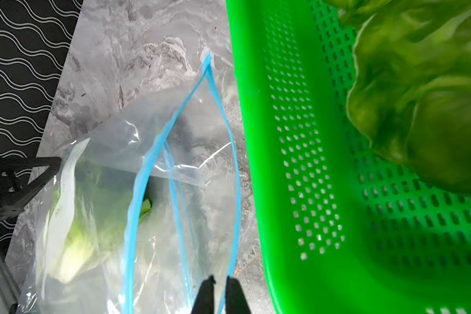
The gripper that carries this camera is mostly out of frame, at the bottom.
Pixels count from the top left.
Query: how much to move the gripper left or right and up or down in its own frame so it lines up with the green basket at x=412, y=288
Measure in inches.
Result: right by 4.7 in; down by 2.1 in
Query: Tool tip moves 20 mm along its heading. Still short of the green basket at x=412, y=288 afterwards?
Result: yes
